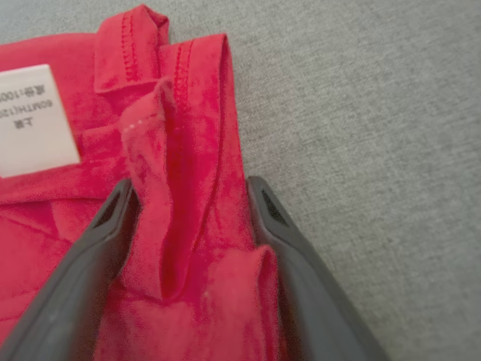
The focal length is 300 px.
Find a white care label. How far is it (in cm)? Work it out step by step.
Position in the image: (11, 96)
Endpoints: (3, 72), (35, 171)
Apparent size = sqrt((35 - 3)**2 + (171 - 72)**2) = 104 px
Real size ~ 3.4 cm
Depth = focal length * real size / apparent size = 300 * 3.4 / 104 = 9.8 cm
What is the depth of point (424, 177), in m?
0.09
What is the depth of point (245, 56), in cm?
12.5
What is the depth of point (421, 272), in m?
0.08
